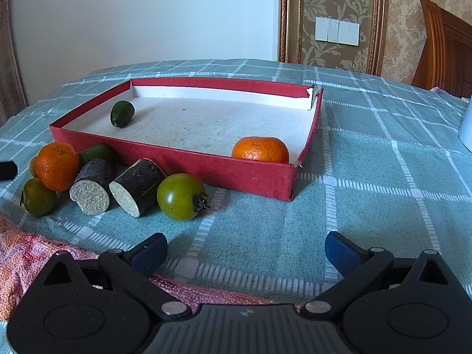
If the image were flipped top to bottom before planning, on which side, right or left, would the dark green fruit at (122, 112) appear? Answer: left
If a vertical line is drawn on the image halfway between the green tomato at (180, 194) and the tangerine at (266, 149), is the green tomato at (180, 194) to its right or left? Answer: left
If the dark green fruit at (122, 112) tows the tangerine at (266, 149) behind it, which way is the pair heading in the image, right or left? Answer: left
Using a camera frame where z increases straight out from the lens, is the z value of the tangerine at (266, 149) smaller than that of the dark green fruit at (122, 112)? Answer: yes
